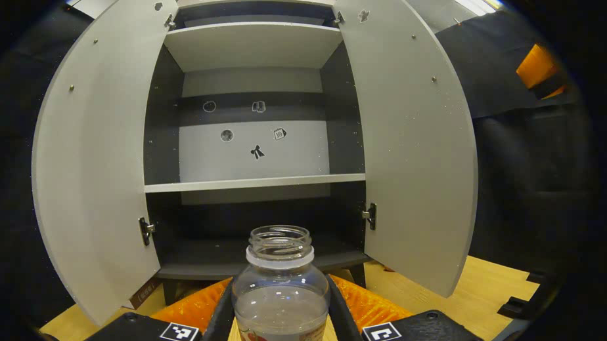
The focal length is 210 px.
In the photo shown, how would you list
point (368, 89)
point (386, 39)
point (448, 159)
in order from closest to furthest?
1. point (448, 159)
2. point (386, 39)
3. point (368, 89)

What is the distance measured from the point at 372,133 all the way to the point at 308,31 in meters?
0.361

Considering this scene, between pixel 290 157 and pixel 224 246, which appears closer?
pixel 224 246

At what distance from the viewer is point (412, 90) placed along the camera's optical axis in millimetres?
282

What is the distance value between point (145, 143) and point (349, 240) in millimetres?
540

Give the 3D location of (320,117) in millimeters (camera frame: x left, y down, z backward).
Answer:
(-61, -207, -704)

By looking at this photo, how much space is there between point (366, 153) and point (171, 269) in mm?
501

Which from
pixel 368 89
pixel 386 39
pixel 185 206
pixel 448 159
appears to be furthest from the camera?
pixel 185 206

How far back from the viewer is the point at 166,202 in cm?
43.7

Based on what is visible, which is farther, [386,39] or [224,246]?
[224,246]

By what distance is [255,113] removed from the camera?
0.642m

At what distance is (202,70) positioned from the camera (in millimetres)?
588

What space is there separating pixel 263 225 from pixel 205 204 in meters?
0.192

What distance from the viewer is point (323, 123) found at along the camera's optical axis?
0.707 metres

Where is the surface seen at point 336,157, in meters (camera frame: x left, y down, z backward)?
(-0.096, -0.044, -0.623)

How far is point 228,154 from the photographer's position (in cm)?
62.0

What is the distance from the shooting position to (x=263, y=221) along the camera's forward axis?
24.44 inches

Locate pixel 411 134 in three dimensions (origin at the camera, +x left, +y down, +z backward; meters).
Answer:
(-0.171, -0.067, -0.301)

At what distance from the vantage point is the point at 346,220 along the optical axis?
0.525 meters

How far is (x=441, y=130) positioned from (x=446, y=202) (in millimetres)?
110

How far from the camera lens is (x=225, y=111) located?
0.614 metres

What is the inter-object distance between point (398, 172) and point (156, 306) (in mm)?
652

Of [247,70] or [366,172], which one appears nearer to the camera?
[366,172]
